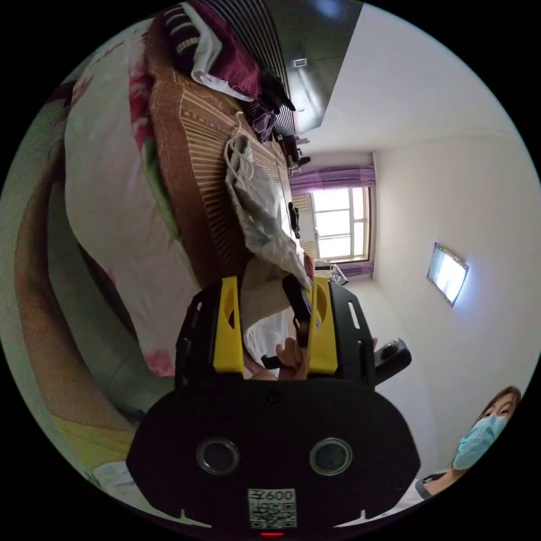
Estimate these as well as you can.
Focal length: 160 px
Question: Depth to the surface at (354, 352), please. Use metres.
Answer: Around 0.07 m.

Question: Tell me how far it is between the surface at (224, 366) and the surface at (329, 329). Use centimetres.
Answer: Just about 5 cm.

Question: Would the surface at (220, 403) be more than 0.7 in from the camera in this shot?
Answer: Yes.

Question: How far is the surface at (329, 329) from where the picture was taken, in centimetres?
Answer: Somewhere near 8 cm.

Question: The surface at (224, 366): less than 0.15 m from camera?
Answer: Yes.

